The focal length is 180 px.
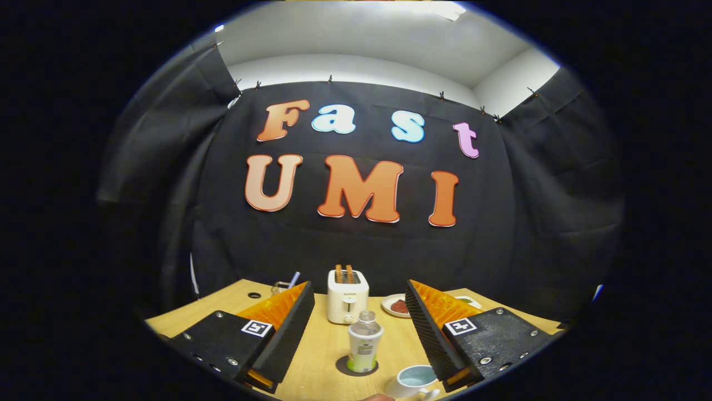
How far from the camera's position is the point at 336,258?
0.711 metres

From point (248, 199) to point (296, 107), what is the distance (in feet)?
2.054

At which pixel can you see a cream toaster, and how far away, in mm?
(347,297), 426 mm

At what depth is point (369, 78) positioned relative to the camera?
1.546 metres

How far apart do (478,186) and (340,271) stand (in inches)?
32.61

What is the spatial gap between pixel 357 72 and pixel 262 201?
79.16 inches

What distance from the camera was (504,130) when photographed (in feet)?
3.095

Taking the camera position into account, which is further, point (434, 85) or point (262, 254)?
point (434, 85)

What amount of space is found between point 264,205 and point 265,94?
86.3 cm

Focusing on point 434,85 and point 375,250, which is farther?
point 434,85

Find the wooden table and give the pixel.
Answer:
(322, 346)

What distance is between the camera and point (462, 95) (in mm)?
1672

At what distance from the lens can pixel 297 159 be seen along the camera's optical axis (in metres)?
0.761

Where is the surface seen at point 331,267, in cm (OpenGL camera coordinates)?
(-12.0, -27.9, -70.6)

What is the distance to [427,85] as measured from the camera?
162.0 cm

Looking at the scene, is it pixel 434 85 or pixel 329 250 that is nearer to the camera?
pixel 329 250

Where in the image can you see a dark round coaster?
(340, 366)

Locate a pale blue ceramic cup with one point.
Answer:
[416,379]

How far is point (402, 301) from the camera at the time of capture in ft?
1.984

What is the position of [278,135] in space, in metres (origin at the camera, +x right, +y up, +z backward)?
(-0.415, 0.415, -0.783)

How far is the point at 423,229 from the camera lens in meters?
0.755
